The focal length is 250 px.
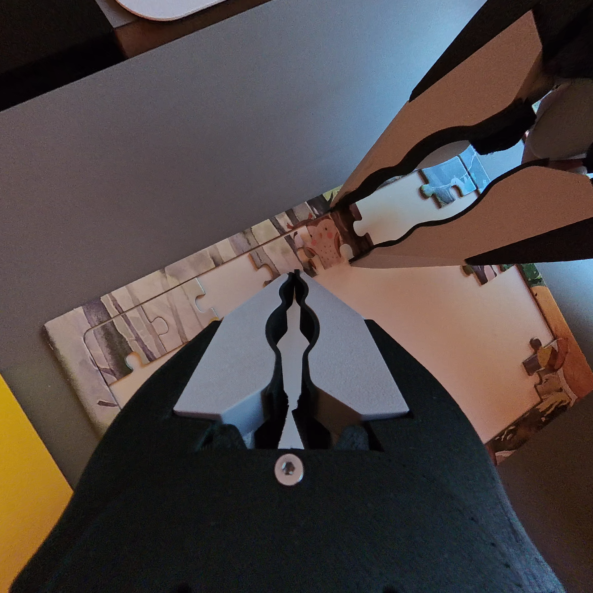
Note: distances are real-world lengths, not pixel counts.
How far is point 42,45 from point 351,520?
0.855 ft

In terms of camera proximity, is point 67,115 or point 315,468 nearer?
point 315,468

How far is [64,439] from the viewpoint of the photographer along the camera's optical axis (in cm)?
13.0

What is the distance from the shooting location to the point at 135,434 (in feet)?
0.20

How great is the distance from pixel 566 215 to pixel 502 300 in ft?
0.37

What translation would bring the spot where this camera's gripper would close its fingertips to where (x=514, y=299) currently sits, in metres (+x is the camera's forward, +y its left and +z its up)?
(0.027, -0.157, -0.016)

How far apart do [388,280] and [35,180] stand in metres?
0.21

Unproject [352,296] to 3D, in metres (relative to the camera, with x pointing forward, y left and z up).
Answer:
(0.161, -0.036, 0.000)

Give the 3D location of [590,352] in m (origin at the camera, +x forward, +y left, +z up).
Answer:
(0.186, -0.220, -0.042)

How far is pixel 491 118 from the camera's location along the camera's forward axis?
92mm

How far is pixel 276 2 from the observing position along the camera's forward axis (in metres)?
0.17

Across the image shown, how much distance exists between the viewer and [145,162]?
147 mm

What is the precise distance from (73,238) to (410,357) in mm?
178

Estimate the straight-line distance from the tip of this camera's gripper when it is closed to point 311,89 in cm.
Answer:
12.6

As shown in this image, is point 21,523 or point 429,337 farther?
point 429,337

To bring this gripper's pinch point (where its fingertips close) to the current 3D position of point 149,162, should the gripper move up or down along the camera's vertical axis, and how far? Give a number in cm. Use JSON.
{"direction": "up", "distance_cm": 6.5}

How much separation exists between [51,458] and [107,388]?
0.137ft

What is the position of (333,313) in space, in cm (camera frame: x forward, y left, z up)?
(9.9, -1.5, -0.7)

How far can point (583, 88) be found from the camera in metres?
0.09

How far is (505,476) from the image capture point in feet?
0.55

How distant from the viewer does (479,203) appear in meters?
0.10

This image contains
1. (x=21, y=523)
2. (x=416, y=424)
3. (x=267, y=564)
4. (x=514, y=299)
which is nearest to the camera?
(x=267, y=564)

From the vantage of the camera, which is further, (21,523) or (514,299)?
(514,299)

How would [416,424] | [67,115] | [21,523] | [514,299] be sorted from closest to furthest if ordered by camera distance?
[416,424], [21,523], [67,115], [514,299]

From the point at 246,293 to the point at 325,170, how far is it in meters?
0.10

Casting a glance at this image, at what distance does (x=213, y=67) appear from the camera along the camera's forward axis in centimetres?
15.8

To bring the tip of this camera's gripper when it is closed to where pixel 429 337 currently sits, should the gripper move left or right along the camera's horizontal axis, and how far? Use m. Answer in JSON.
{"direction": "right", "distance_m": 0.089}
